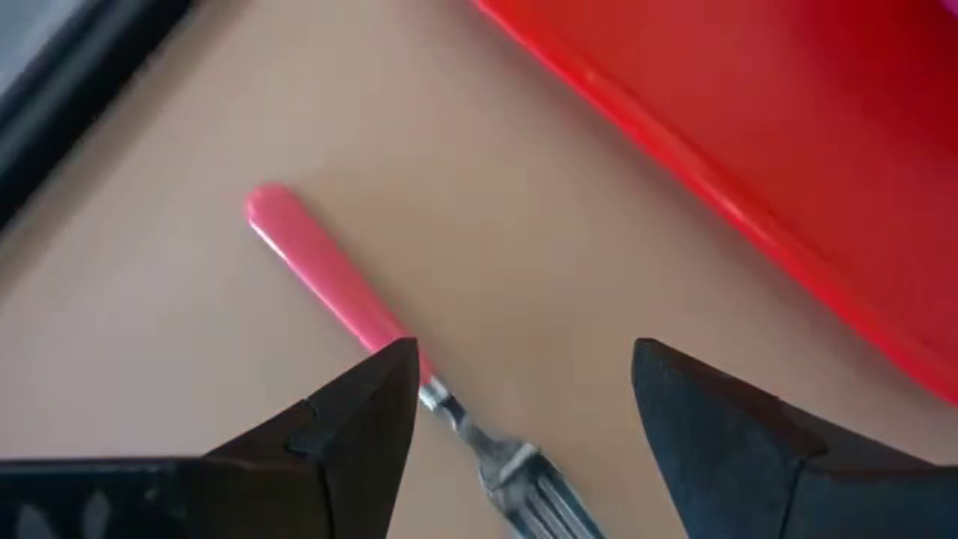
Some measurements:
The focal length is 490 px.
Question: With the camera held level facing south, which way from centre lies the handle, west or east? Answer in JSON.
Answer: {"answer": "east"}

Question: Suppose the image is mirrored across its horizontal midline. Is the handle then right or left of centre? Answer in JSON.
Answer: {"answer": "left"}

